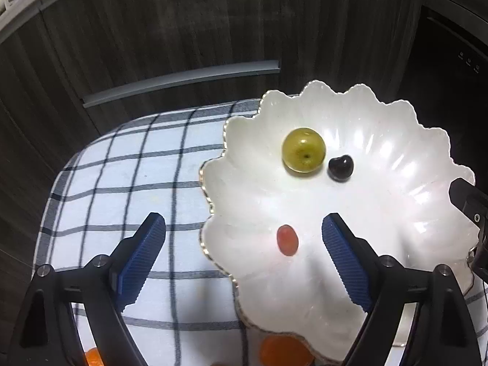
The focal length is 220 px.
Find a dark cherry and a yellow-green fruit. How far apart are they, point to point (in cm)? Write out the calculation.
Dark cherry: at (340, 167), depth ≈ 22.8 cm
Yellow-green fruit: at (304, 150), depth ≈ 22.0 cm
Gap in the image plane ≈ 4.8 cm
Depth gap = 22.8 - 22.0 = 0.8 cm
Straight-line distance = √(gap in the image plane² + depth gap²) = √(4.8² + 0.8²) = 4.9 cm
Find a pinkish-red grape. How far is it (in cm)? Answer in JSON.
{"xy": [287, 239], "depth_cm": 19.0}
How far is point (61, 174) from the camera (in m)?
0.273
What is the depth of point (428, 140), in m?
0.200
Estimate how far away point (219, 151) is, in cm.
28.4
